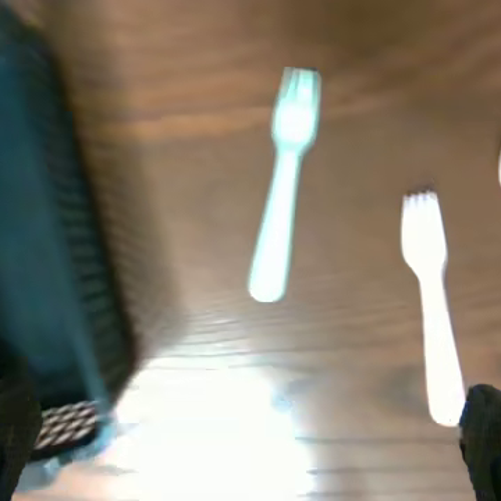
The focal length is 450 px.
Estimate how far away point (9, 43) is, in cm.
28.2
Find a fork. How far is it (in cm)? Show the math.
Pixel: (295, 117)
Edge pixels: (268, 301), (302, 70)
Size in pixels = sqrt((302 - 268)^2 + (301 - 70)^2) = 233 px
Physical size ≈ 16.4 cm
Distance = focal length * physical size / size in pixels = 450 * 16.4 / 233 = 31.7 cm
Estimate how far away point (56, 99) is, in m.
0.32
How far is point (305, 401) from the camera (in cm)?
32.4
